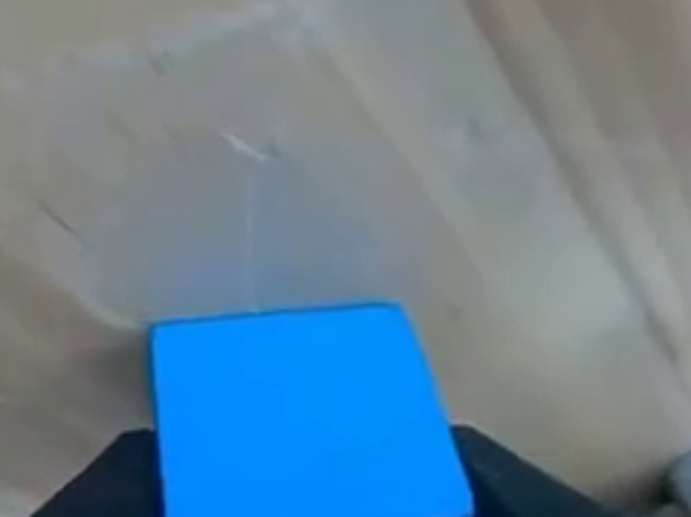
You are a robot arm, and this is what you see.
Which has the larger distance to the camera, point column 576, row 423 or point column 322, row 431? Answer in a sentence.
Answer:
Of point column 576, row 423 and point column 322, row 431, the more distant from the viewpoint is point column 576, row 423.
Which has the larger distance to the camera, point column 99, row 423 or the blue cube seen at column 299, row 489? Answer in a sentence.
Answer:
Of point column 99, row 423 and the blue cube seen at column 299, row 489, the more distant from the viewpoint is point column 99, row 423.
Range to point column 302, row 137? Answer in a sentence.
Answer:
Along the camera's viewing axis, point column 302, row 137 is 0.098 m out.
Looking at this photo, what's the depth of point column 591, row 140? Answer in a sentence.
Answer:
The depth of point column 591, row 140 is 0.108 m.
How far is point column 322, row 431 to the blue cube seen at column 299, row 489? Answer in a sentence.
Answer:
As the crow flies, point column 322, row 431 to the blue cube seen at column 299, row 489 is 0.008 m.
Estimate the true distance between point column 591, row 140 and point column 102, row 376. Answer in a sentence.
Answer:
Taking depth into account, point column 591, row 140 and point column 102, row 376 are 0.063 m apart.
